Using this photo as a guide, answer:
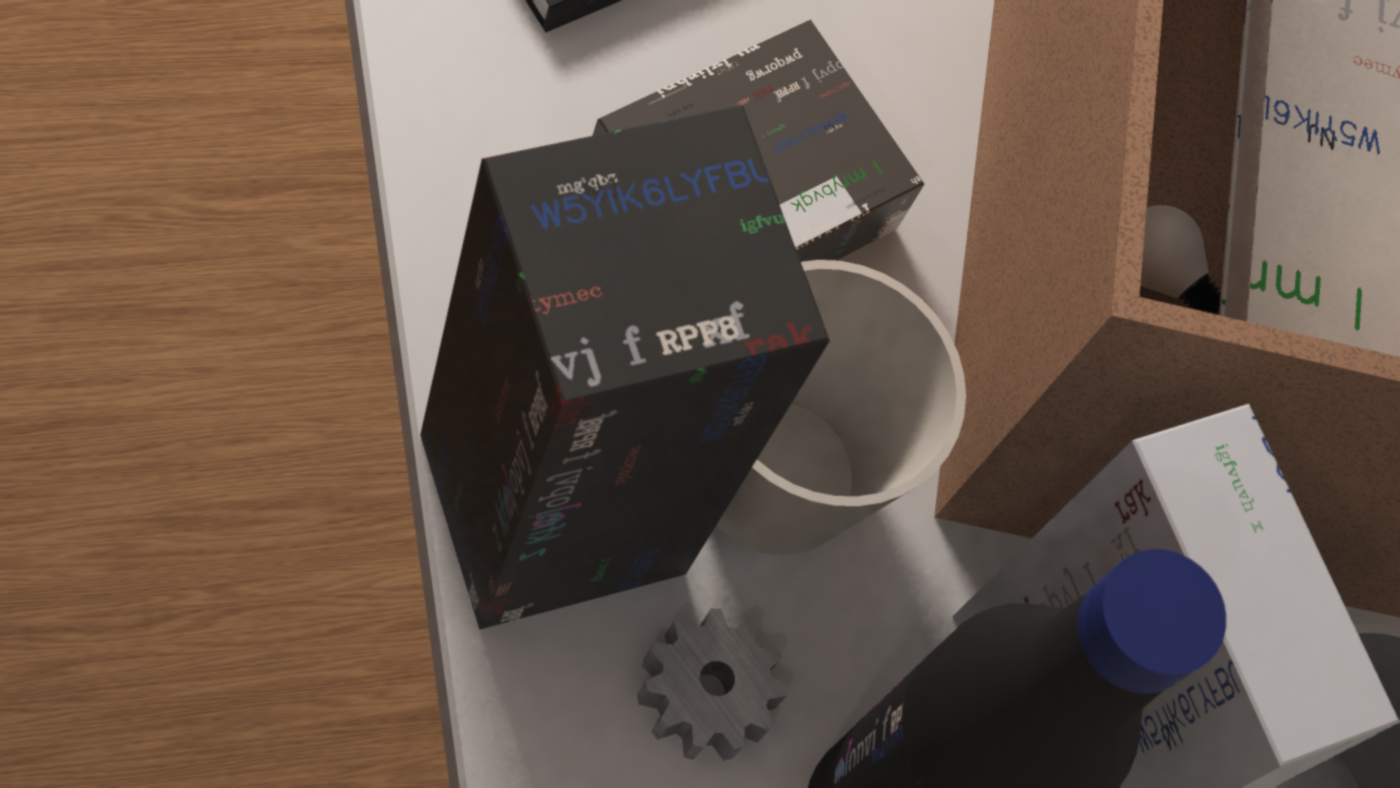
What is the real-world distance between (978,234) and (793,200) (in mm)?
75

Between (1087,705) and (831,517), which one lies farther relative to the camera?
(831,517)

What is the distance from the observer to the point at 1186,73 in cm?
86.1

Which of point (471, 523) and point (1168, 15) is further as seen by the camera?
point (1168, 15)

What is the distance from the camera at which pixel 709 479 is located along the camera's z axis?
65.3 centimetres

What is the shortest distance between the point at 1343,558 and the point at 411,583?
2.842ft

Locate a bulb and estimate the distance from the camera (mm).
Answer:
(1177, 259), 798 mm

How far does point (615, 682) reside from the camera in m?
0.732

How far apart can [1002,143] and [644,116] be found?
0.127 metres

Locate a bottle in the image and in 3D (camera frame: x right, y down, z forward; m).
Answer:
(1039, 688), at (0.084, 0.073, 0.561)

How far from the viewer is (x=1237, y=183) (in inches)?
29.96

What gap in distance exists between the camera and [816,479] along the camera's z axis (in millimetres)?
767

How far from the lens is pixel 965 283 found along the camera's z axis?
80.5cm

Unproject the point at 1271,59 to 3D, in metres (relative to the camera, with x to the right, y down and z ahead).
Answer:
(0.190, -0.111, 0.758)

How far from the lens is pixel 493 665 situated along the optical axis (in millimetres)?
726

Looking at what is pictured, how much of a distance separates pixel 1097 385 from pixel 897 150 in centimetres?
15.4

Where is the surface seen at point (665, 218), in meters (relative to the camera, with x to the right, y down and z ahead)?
(-0.009, -0.044, 0.575)

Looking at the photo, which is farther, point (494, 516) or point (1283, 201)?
point (1283, 201)

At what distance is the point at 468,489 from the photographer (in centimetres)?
69.1
